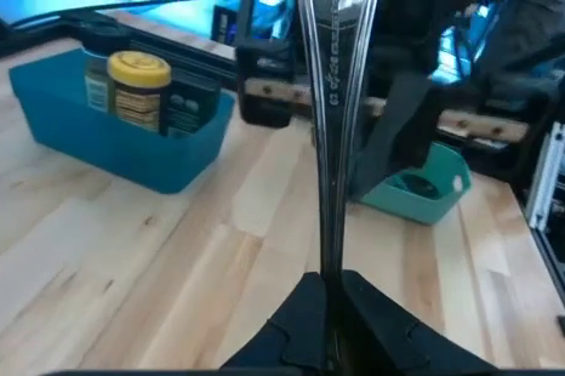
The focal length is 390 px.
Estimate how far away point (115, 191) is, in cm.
37.0
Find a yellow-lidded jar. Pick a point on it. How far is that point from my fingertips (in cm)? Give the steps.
Where the fingertips would meet: pixel (334, 290), depth: about 11.0 cm
Yellow-lidded jar: pixel (138, 70), depth: about 32.4 cm
Forward = object depth - fingertip depth = 32.4 - 11.0 = 21.4 cm
Right of the fingertips: about -14.3 cm
Down from the fingertips: about -14.4 cm
Straight-line distance = sqrt(forward^2 + right^2 + down^2) = sqrt(21.4^2 + (-14.3)^2 + (-14.4)^2) = 29.5 cm
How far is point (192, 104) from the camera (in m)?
0.402
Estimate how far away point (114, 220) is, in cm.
34.1
